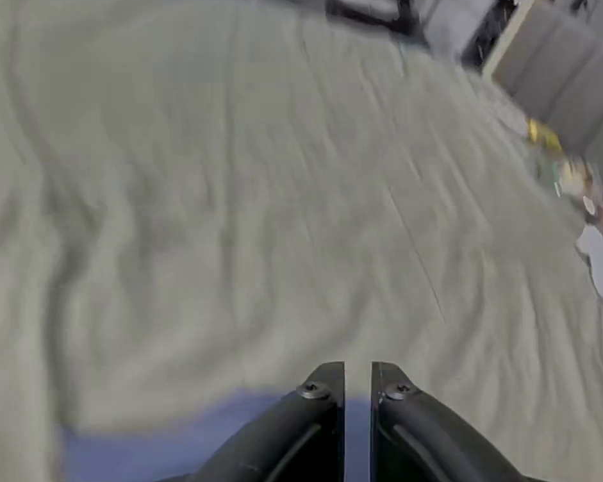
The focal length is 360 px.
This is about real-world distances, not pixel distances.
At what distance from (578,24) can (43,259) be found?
1229 millimetres

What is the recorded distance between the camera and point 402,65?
31.73 inches

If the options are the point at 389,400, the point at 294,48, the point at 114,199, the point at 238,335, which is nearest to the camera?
the point at 389,400

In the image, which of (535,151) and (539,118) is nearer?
(535,151)

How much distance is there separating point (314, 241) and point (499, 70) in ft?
3.513

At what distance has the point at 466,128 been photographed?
664 mm

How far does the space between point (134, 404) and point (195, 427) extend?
42mm

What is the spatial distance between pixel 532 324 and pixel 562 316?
7.2 cm

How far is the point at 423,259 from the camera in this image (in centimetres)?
38.3

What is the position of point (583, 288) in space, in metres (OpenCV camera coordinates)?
(0.426, 0.084, 0.444)

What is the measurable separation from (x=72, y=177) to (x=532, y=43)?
3.931 ft

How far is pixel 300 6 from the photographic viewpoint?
2.639m

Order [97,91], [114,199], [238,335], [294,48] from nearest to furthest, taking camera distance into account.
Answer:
1. [238,335]
2. [114,199]
3. [97,91]
4. [294,48]

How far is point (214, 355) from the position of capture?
25.3 centimetres

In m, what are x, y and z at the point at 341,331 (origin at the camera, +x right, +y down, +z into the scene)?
(0.032, 0.076, 0.297)

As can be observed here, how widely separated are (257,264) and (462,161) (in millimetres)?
427

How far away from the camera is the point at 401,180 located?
46.7cm

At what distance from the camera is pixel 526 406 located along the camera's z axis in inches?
11.43

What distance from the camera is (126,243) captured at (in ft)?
0.927

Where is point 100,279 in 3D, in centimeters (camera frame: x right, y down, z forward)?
(-15.5, 3.1, 25.7)

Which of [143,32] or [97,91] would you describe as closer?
[97,91]

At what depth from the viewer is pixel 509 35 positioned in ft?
3.076
